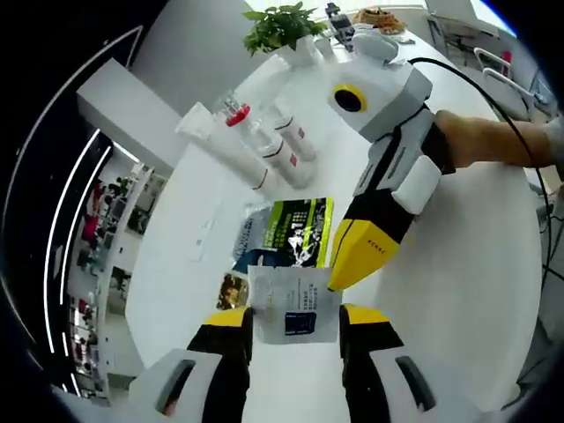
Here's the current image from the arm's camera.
Distance of the white sachet at <293, 303> from the lens (m)? Digits only. 0.105
Distance of the bottles at <264, 145> from the lens (m)? Digits only. 0.201
Distance of point <345, 232> from the lens (m)? Digits only. 0.104
Distance of point <322, 104> from the lens (m)? Digits only. 0.363
Distance of point <365, 103> from the lens (m)? Digits only. 0.094
Distance of the green-and-black packet at <300, 232> from the lens (m)? Digits only. 0.248
Depth to point <161, 139>, please. Report lengths in m. Digits only. 1.636
